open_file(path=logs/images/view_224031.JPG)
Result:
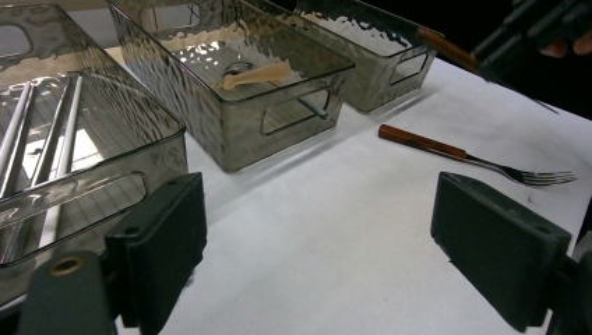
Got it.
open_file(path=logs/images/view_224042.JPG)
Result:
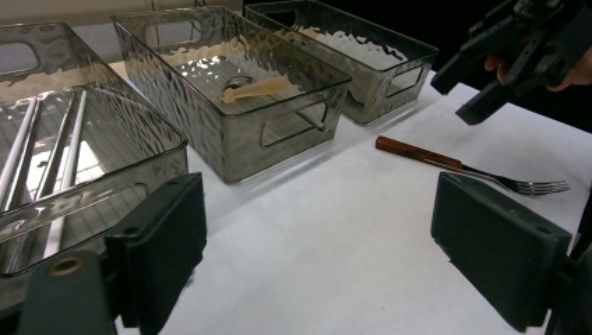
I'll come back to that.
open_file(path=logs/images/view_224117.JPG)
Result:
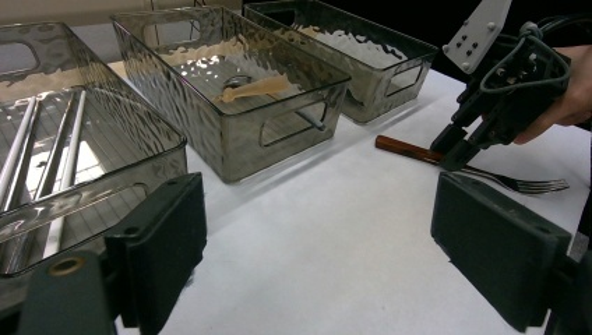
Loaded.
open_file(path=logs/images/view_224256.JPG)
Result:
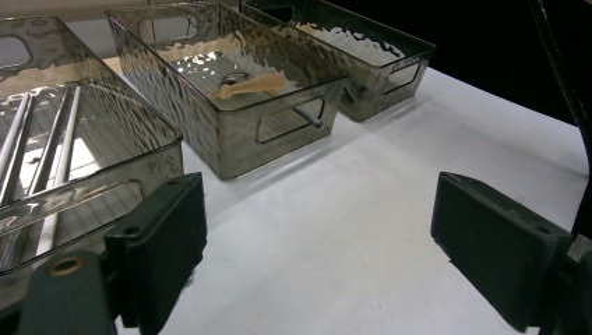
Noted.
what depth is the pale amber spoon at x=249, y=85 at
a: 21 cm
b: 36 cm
b
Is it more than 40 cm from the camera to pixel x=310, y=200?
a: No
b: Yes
a
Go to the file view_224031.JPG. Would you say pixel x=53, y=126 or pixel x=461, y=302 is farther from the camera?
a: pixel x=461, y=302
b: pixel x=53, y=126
b
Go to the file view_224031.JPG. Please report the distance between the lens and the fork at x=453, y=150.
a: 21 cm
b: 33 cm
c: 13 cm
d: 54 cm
b
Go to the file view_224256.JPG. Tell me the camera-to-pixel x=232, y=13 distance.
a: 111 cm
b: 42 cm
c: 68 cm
b
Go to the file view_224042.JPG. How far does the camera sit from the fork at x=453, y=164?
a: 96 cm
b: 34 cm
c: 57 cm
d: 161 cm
b
